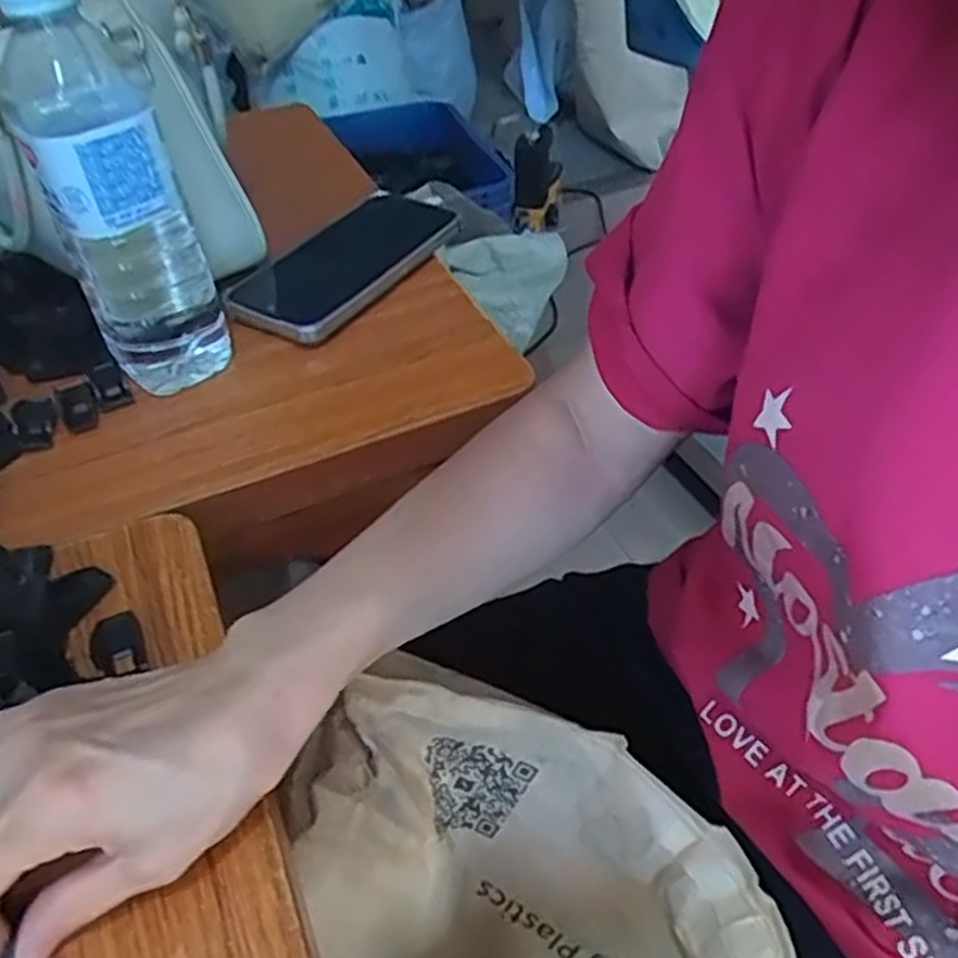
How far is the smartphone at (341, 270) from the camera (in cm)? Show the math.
Edges: (254, 328), (443, 207)
True size parallel to the image plane ≈ 15.1 cm
Apparent size = √((443 - 254)² + (328 - 207)²) = 224 px
Focal length ≈ 810 px
Depth = focal length · true size / apparent size = 810 · 15.1 / 224 = 54.6 cm
